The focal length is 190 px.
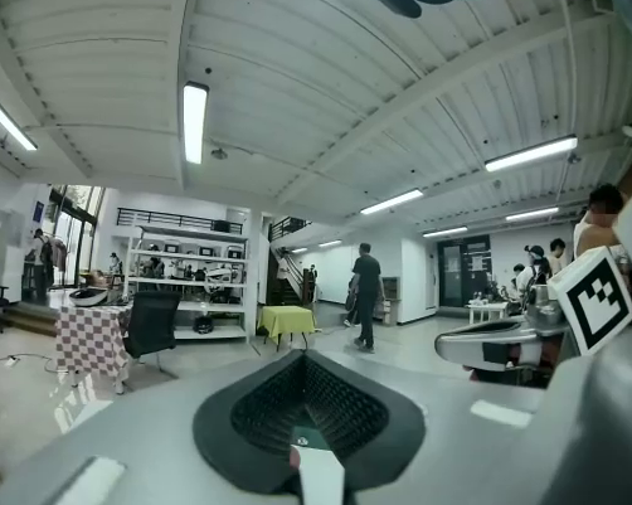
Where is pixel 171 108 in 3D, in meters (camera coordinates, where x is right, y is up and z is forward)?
(-1.363, 1.409, 1.299)

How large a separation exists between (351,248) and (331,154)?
394.7 cm

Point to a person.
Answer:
(361,296)

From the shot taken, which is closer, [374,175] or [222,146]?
[222,146]

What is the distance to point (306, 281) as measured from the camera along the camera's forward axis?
6126 millimetres

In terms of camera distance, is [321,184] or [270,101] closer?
[270,101]

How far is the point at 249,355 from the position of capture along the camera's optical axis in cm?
244.6

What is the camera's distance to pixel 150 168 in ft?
8.011

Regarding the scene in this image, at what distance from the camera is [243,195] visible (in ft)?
12.054

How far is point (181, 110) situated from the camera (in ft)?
4.545

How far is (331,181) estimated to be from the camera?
3.264m

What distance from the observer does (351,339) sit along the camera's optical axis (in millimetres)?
3570

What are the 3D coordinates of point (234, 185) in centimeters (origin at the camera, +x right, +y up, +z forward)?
(-155.8, 130.6, 340.4)

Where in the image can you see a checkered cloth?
(88, 338)

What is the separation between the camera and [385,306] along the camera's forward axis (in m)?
4.971

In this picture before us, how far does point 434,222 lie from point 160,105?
6.288 meters

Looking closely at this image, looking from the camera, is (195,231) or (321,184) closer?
(195,231)

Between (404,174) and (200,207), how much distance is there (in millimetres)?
7078

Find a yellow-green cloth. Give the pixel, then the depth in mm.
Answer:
[283, 319], 2683 mm

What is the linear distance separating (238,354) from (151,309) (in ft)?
5.097
